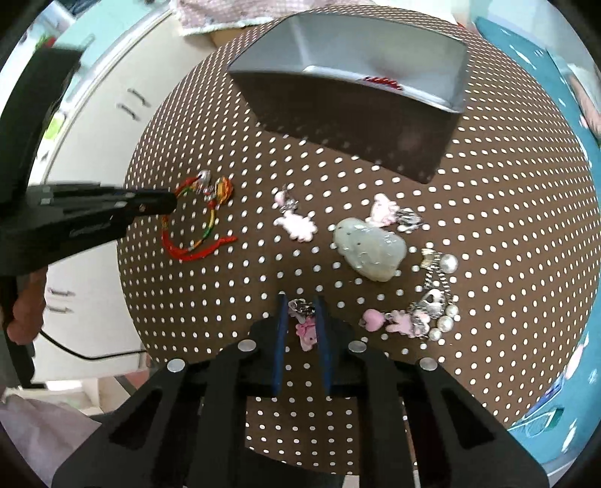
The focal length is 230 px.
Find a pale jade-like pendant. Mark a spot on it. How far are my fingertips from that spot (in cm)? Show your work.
Where the fingertips would meet: at (302, 308), depth ~ 12.9 cm
Pale jade-like pendant: at (370, 250), depth ~ 12.2 cm
Ahead = object depth - fingertip depth = 12.2 - 12.9 = -0.7 cm
Right of the fingertips ~ 3.7 cm
Down from the fingertips ~ -3.4 cm
Distance = sqrt(ahead**2 + right**2 + down**2) = sqrt((-0.7)**2 + 3.7**2 + (-3.4)**2) = 5.1 cm
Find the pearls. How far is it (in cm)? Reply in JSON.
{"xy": [447, 263], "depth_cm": 11.6}
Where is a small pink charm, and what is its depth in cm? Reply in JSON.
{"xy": [306, 330], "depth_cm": 12.7}
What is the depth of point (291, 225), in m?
0.145
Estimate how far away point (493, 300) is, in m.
0.102
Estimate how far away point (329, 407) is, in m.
0.112
